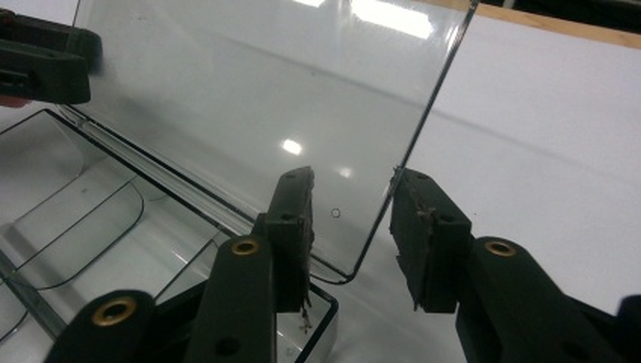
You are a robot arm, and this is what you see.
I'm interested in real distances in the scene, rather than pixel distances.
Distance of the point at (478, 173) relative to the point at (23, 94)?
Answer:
roughly 0.228 metres
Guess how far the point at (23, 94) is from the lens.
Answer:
It's about 0.147 metres away.
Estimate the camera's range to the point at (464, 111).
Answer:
Close to 0.218 metres.
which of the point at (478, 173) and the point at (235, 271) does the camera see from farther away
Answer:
The point at (478, 173) lies farther out.
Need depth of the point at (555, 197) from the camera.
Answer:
0.172 metres from the camera.
